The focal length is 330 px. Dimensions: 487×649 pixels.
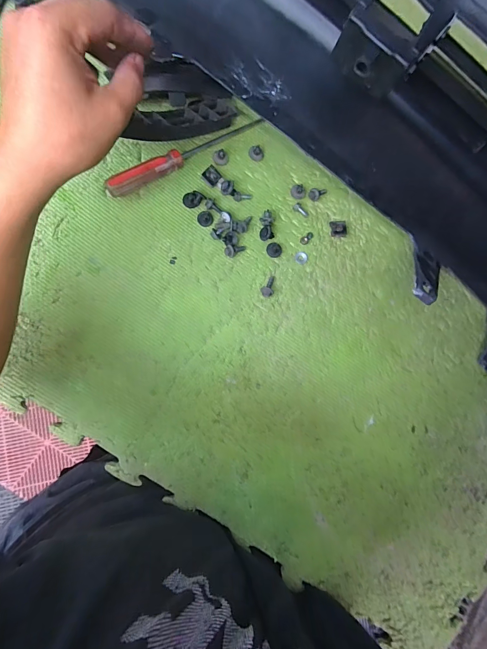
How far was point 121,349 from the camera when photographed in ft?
1.279

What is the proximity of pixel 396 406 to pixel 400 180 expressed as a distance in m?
0.288

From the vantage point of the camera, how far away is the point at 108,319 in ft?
1.273

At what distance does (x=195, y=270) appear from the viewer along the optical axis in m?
0.407

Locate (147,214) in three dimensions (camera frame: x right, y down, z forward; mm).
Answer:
(-116, -133, 400)

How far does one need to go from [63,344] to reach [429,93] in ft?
1.622

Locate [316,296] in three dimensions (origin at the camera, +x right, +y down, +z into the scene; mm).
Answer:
(93, -36, 420)

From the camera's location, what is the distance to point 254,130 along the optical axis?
0.437m

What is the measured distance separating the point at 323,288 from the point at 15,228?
1.071 ft

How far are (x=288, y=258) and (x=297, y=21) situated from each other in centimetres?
28.1

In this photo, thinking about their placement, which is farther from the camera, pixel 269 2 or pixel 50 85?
pixel 269 2

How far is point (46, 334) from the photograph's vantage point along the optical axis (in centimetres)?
37.9

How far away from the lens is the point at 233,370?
1.320 ft

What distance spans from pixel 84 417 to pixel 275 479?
240 millimetres

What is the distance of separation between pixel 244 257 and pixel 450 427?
0.337m

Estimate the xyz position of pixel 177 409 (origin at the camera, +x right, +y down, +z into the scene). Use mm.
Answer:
(-79, 102, 396)

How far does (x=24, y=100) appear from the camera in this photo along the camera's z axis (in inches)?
8.62

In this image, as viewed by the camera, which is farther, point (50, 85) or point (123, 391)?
point (123, 391)

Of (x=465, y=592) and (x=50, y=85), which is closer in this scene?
(x=50, y=85)

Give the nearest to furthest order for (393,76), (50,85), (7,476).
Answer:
(50,85)
(393,76)
(7,476)

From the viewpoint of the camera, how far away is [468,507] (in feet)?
1.363

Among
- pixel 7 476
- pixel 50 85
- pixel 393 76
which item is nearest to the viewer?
pixel 50 85

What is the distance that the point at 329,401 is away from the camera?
0.407 m
